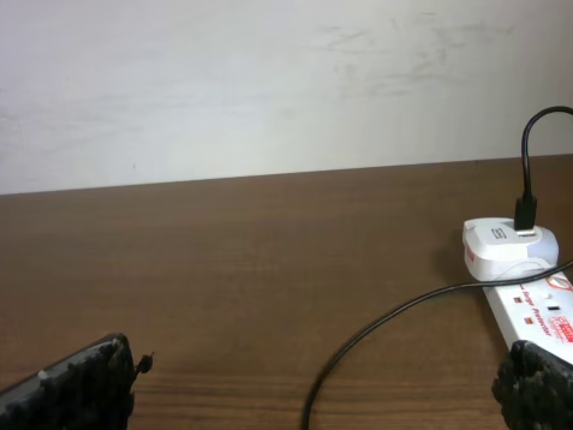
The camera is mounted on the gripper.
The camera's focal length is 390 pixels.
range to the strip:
26 centimetres
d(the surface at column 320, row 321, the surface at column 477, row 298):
14 centimetres
